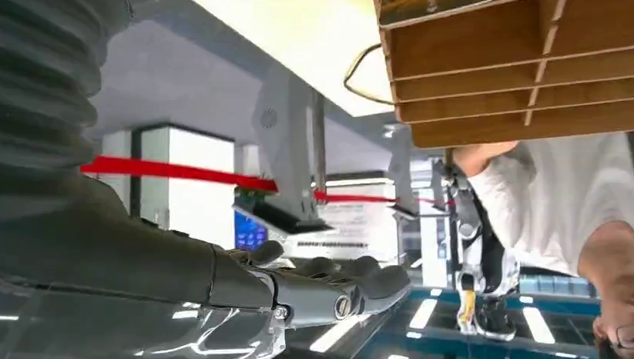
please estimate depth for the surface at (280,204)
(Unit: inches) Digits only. 59.0
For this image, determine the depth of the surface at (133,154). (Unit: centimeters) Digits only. 338.9
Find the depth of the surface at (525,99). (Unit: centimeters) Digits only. 25.9
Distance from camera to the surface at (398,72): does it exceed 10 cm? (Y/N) Y
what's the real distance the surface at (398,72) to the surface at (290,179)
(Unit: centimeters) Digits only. 124.5
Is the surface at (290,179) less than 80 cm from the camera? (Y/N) N
